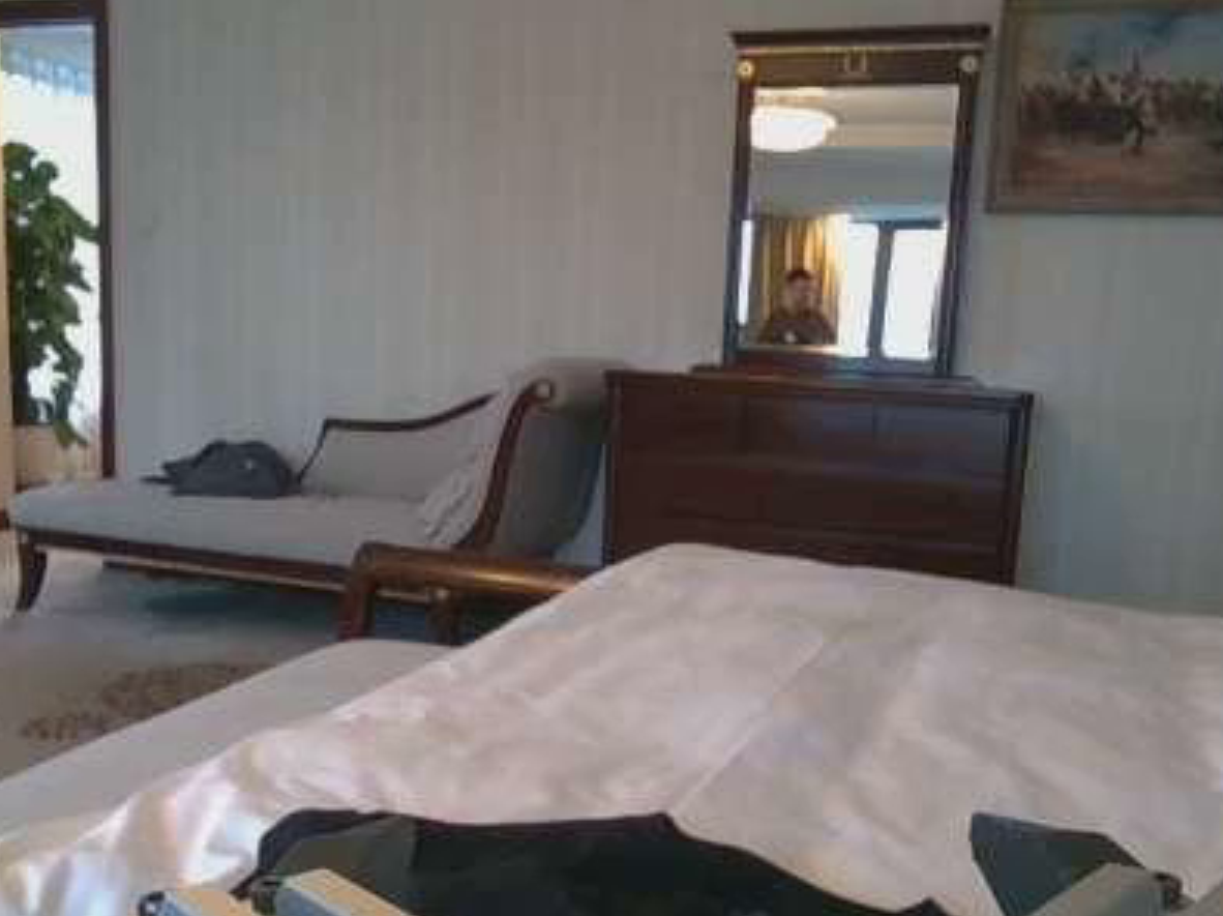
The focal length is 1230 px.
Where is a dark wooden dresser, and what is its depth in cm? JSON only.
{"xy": [895, 473], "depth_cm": 311.6}
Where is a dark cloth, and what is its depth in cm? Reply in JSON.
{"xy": [234, 467], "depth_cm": 385.6}
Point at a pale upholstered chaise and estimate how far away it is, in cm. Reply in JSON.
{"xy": [488, 473], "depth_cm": 319.9}
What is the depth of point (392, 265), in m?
3.90
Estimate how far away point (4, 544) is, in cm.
456.4
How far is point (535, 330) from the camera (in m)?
3.79
